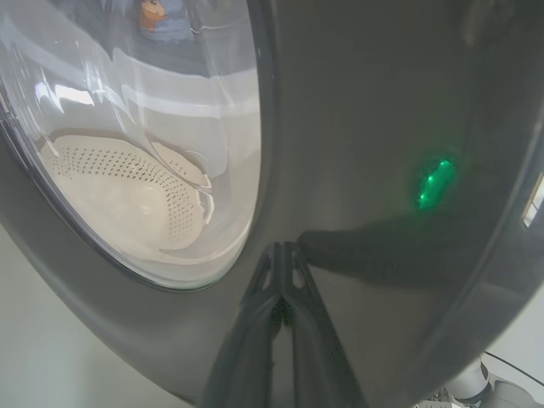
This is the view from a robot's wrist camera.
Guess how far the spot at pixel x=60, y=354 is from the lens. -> approximately 47.1 centimetres
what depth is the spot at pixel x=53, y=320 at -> approximately 48.2 centimetres
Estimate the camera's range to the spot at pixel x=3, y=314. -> approximately 44.7 centimetres
